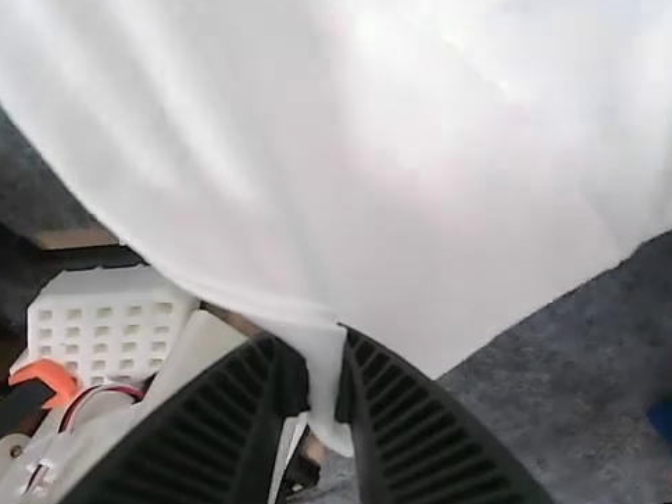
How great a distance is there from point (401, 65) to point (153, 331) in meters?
0.117

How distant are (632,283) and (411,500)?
123 millimetres

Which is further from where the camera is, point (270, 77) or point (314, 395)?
point (270, 77)

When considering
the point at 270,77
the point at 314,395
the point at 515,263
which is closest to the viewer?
the point at 314,395

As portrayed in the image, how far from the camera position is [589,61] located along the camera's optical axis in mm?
138

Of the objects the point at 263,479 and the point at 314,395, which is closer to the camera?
the point at 263,479

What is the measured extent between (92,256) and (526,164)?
143 mm

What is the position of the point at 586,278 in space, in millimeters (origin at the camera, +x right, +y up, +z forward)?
(74, -8, 181)

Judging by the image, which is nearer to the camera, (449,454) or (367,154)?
(449,454)

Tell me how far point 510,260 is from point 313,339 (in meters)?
0.071

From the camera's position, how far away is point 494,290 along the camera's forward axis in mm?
180

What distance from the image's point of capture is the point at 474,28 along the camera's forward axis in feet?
0.454

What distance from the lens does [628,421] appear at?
0.214m

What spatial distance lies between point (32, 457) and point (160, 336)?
0.054 m

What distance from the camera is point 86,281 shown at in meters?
0.209

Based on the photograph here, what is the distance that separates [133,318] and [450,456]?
13.6 centimetres

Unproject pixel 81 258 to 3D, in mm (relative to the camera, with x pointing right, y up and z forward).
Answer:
(-85, -2, 214)

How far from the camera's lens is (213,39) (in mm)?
146

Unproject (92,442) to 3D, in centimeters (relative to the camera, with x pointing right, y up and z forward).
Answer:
(-7.1, -5.6, 19.0)

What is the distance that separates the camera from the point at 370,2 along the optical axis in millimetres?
139

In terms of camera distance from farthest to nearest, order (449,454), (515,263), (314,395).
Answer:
(515,263), (314,395), (449,454)

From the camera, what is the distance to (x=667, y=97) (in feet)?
0.455

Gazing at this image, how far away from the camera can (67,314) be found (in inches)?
8.15
